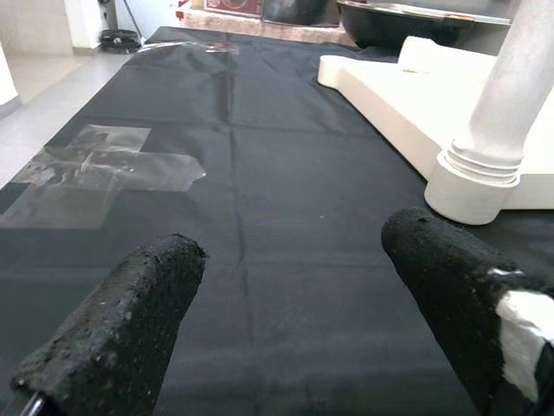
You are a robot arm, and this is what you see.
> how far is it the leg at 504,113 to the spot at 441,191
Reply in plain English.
roughly 66 millimeters
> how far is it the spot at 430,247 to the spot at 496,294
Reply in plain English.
roughly 21 millimeters
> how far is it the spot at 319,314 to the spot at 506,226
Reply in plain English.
roughly 176 millimeters
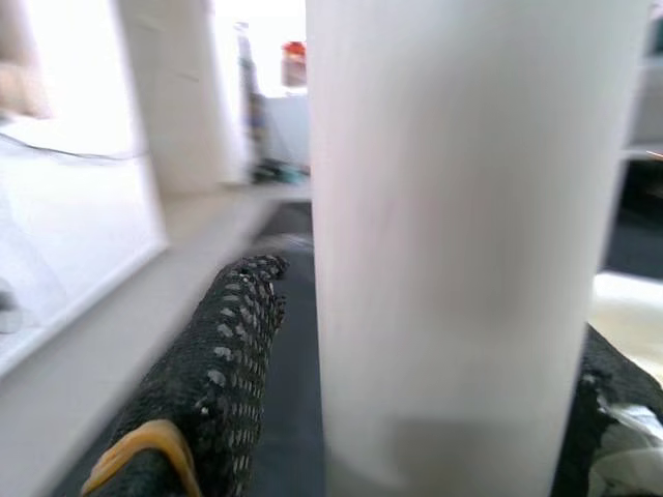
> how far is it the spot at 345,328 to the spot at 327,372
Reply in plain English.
roughly 9 millimeters
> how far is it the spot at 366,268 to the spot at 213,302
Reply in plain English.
roughly 32 millimeters
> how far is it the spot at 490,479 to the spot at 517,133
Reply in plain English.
roughly 46 millimeters
